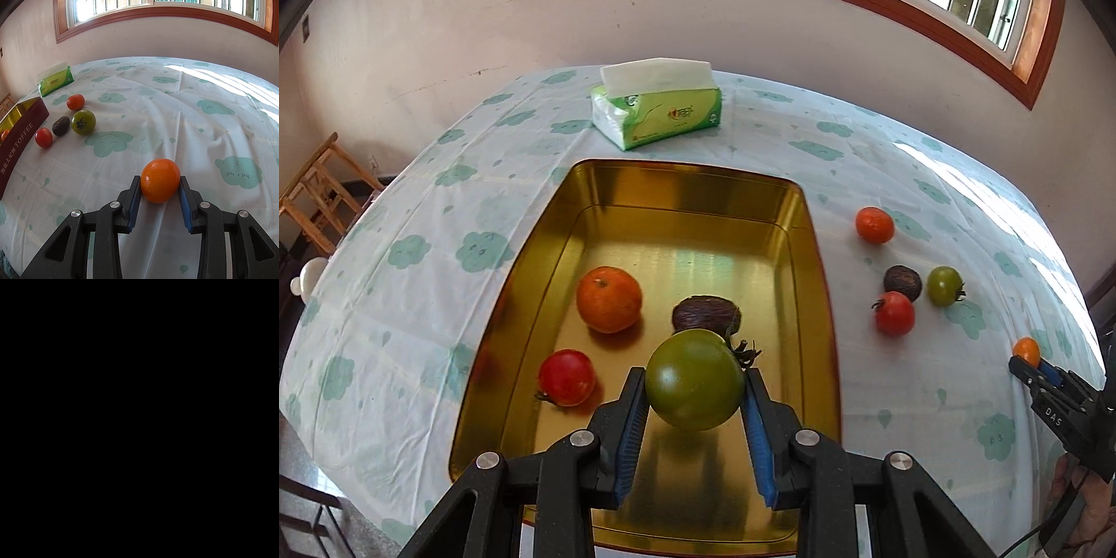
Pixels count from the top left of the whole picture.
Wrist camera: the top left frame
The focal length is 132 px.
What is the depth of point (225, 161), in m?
0.144
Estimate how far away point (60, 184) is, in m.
0.122
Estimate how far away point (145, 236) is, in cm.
9.4
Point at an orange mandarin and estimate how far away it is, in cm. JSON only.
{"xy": [160, 181], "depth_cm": 10.1}
